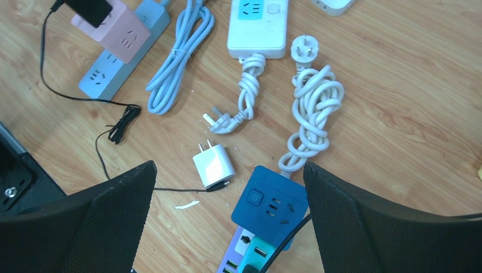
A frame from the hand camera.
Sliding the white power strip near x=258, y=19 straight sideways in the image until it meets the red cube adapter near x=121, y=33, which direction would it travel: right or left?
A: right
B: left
B

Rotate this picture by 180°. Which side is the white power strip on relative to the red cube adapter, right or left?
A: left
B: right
A

